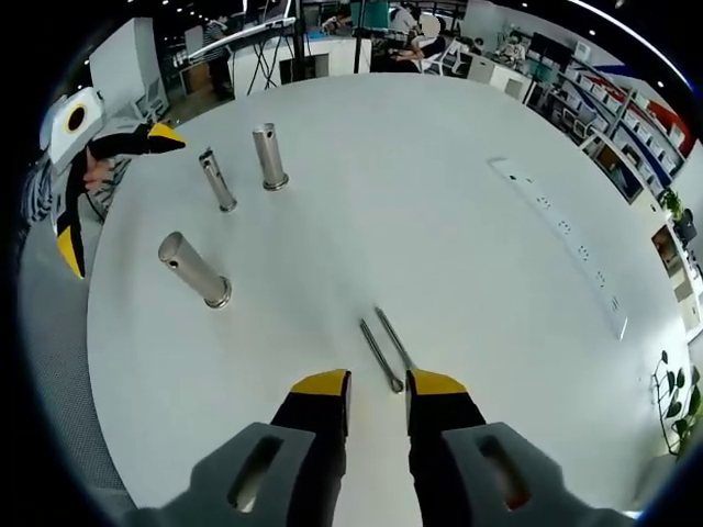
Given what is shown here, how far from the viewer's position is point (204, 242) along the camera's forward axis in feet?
0.56

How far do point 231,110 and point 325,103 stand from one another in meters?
0.20

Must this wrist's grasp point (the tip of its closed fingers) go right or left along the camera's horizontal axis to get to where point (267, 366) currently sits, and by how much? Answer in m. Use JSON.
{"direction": "left", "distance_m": 0.067}

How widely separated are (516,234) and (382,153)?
171 millimetres

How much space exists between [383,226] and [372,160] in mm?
94

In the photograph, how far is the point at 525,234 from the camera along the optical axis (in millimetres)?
201

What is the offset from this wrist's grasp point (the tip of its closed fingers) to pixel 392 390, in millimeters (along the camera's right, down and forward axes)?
(12, 13, 3)

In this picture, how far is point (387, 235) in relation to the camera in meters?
0.18

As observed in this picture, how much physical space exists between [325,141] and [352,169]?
70 mm

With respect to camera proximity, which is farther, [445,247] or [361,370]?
[445,247]

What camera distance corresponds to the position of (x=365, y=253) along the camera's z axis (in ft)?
0.57

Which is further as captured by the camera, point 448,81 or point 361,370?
point 448,81

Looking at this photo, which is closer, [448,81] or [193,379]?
[193,379]

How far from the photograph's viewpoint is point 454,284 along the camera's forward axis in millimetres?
167

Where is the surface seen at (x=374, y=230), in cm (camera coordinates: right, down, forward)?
(0.7, -3.1, 18.7)

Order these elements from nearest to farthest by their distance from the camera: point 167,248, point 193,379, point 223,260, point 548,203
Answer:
1. point 167,248
2. point 193,379
3. point 223,260
4. point 548,203

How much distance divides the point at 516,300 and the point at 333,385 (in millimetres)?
159

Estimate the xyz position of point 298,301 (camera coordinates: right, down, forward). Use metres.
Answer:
(-0.046, 0.022, 0.153)

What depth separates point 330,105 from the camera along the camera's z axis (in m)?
0.31

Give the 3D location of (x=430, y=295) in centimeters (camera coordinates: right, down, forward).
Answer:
(4.6, 1.9, 16.1)

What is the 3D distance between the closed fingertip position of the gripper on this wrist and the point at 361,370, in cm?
1.1

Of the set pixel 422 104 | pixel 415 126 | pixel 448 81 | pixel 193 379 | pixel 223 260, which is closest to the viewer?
pixel 193 379

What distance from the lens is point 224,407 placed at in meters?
0.11

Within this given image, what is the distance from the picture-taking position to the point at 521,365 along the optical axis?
0.14 metres

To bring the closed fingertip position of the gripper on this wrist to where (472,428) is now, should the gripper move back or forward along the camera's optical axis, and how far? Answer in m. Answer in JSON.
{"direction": "back", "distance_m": 0.072}

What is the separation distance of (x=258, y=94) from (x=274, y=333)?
19.85 inches

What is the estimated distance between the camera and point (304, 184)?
0.686 feet
